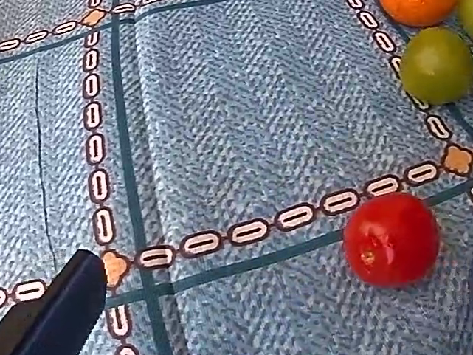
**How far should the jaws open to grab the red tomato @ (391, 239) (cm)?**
2.9

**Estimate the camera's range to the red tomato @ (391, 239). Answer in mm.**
121

